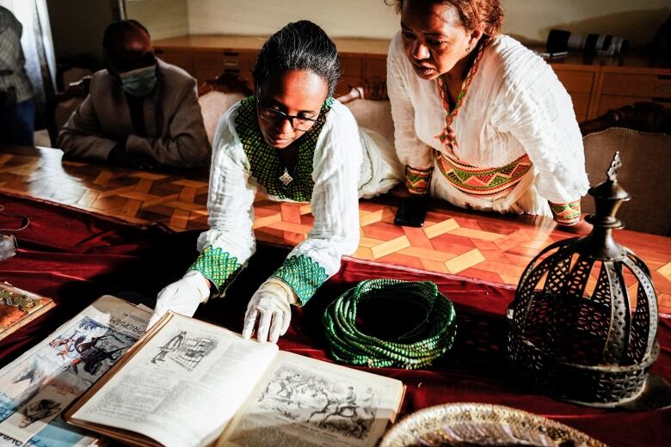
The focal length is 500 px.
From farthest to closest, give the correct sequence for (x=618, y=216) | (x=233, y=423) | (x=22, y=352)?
(x=618, y=216), (x=22, y=352), (x=233, y=423)

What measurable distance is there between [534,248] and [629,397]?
0.50 m

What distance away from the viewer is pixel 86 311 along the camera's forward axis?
86 cm

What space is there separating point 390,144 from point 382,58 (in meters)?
1.35

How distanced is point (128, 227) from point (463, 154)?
857 mm

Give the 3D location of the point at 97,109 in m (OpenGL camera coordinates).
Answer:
(-0.88, 0.42, -1.84)

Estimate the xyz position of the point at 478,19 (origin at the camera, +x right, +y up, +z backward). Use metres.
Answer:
(0.29, 0.42, -1.02)

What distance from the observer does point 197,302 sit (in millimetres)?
878

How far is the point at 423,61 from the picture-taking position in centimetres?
107

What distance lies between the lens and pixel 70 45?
3459mm

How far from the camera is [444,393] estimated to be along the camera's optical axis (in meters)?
0.71

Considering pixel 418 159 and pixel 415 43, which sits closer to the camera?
pixel 415 43

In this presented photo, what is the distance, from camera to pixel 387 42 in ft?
10.5

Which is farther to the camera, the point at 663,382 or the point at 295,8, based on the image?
the point at 295,8

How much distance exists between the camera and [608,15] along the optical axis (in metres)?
2.76

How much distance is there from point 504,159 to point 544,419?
0.80m

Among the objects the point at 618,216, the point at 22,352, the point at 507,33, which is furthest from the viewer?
the point at 507,33

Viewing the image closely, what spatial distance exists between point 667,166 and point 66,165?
5.99ft

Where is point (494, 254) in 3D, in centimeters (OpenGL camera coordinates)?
(36, -7, -112)

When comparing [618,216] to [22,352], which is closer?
[22,352]

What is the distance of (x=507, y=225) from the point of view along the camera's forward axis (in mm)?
1262

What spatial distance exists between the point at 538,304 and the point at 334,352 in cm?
33

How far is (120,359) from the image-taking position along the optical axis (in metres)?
0.71
